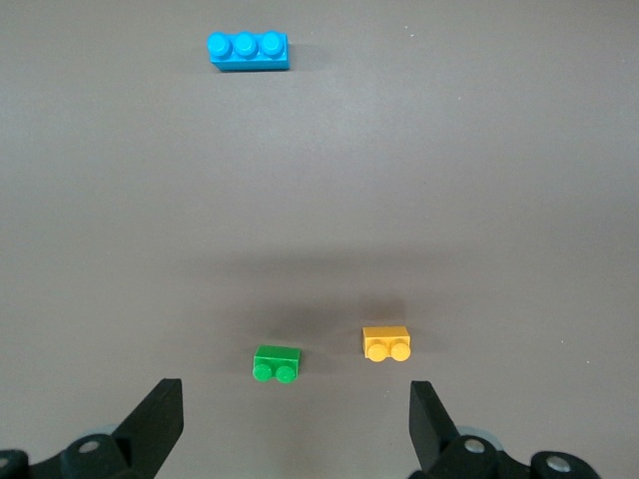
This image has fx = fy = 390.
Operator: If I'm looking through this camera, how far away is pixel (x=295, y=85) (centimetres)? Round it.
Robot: 51 cm.
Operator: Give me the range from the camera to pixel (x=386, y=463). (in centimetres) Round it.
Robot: 61 cm.
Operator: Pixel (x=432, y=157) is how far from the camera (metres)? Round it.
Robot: 0.52 m.
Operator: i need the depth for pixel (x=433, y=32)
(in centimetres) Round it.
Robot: 49 cm.
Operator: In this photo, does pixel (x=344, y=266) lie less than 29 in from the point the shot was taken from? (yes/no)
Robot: Yes.
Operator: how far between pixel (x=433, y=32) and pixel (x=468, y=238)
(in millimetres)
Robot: 275 mm.
